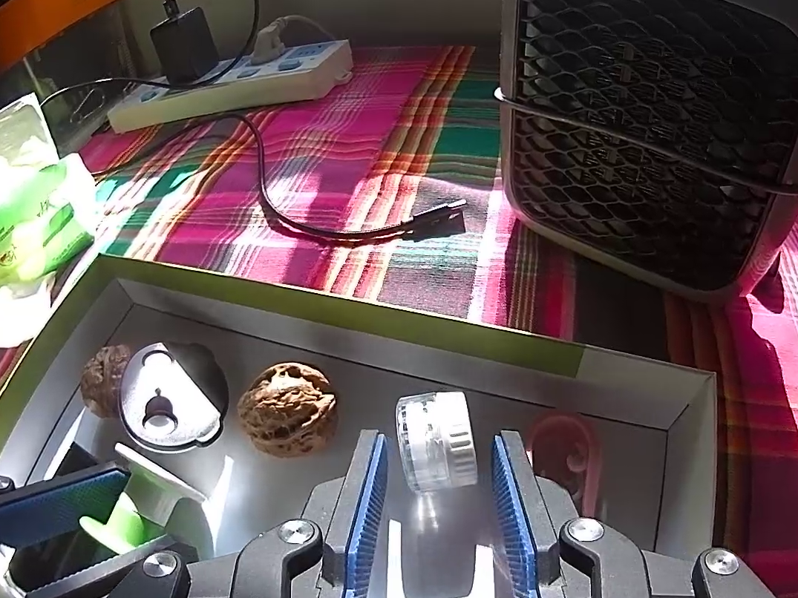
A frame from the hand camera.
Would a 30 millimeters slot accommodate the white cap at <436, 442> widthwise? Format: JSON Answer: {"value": true}
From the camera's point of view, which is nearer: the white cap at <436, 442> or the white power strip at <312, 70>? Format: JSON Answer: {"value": "white cap"}
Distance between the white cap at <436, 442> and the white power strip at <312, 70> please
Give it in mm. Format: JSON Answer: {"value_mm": 296}
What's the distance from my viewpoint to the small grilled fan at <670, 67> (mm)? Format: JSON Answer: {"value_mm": 100}
